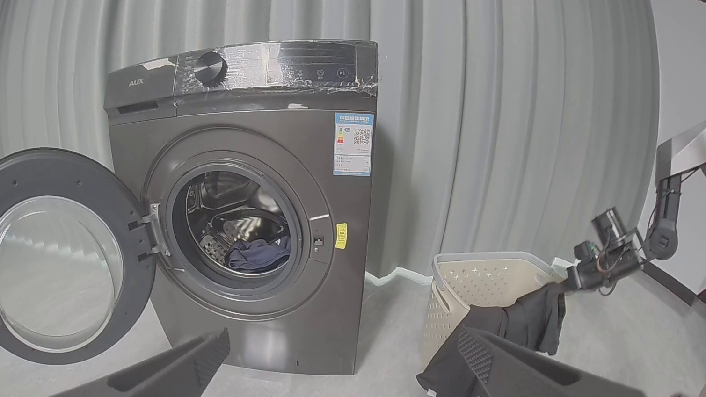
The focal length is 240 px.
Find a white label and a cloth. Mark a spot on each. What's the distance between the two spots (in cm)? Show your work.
White label: pixel (353, 129), depth ~ 41.1 cm
Cloth: pixel (531, 324), depth ~ 42.9 cm
Gap in the image plane ~ 57.3 cm
Depth gap = 42.9 - 41.1 = 1.8 cm
Distance = sqrt(gap in the image plane**2 + depth gap**2) = sqrt(57.3**2 + 1.8**2) = 57.3 cm
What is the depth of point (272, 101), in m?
0.393
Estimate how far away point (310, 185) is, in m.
0.453
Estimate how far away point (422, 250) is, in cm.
112.4
